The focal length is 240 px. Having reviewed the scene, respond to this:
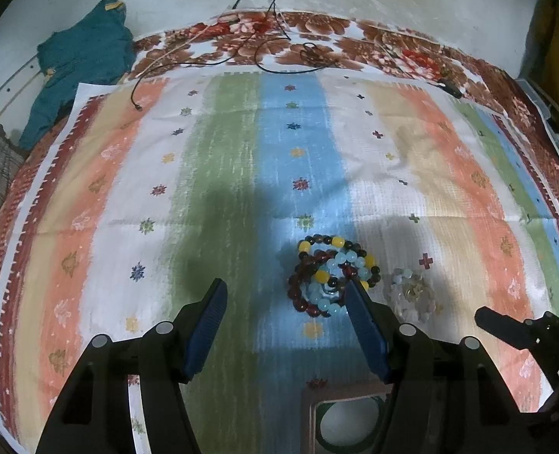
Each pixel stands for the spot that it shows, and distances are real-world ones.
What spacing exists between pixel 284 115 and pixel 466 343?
383 mm

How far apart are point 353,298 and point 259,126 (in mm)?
315

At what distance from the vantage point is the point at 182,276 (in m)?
0.23

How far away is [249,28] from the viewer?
1.810ft

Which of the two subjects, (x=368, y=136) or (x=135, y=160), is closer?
(x=135, y=160)

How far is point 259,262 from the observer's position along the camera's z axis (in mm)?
241

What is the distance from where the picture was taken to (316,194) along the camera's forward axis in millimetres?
283

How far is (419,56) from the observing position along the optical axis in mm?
512

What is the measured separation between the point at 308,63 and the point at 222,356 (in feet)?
2.00

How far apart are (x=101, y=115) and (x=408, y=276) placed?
0.66m

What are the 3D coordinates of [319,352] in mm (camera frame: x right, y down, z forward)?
(37, 118, 199)

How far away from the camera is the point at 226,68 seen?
1.493 feet

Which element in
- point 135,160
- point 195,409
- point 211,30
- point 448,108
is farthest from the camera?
point 211,30

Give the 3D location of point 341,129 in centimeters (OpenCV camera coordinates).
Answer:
(9.8, -15.7, 34.8)

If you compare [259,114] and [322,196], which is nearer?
[322,196]

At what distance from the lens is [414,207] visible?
0.27 meters

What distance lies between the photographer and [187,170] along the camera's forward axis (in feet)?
0.99

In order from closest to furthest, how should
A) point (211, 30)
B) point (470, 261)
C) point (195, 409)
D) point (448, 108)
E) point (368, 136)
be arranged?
point (195, 409), point (470, 261), point (368, 136), point (448, 108), point (211, 30)

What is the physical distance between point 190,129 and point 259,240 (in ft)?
0.76

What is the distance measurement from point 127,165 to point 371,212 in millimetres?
360

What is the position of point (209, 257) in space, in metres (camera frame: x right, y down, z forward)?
(-0.073, 0.032, 0.240)

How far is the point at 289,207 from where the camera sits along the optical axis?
0.900 ft

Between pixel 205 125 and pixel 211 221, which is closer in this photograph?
pixel 211 221
